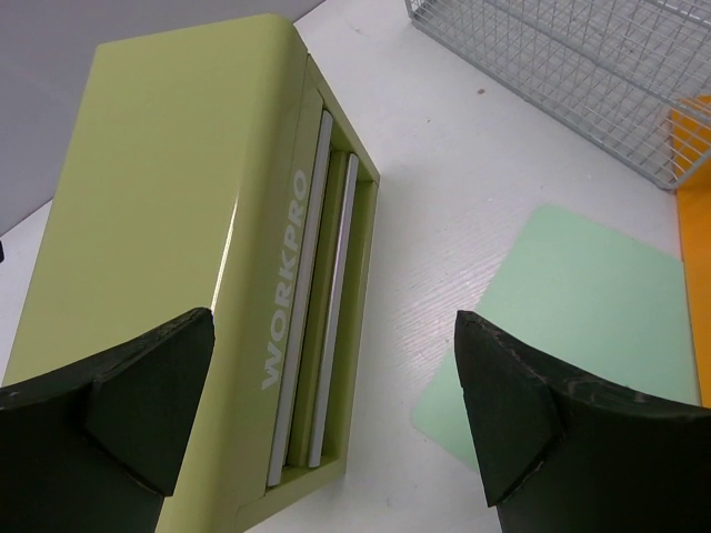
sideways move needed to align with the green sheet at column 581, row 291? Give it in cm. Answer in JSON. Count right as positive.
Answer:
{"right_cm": 19.0}
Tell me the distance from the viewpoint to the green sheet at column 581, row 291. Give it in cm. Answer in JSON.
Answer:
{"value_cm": 34.4}
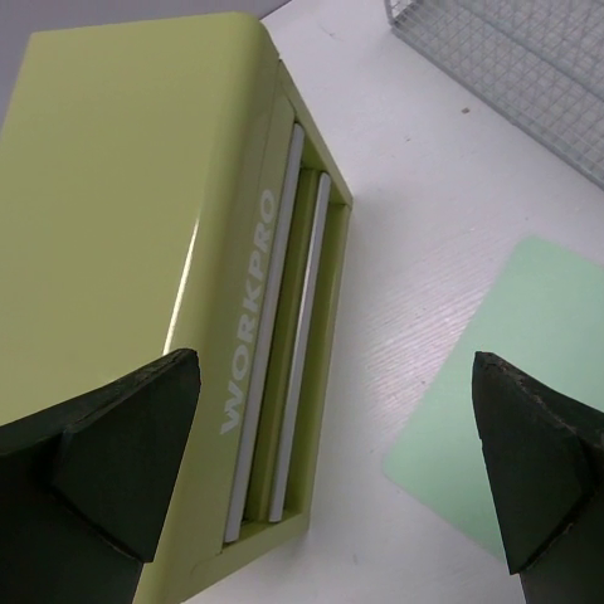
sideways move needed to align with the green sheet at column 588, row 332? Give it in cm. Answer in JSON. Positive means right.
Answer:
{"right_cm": 17.9}
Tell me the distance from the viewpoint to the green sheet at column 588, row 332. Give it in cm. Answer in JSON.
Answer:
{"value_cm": 36.2}
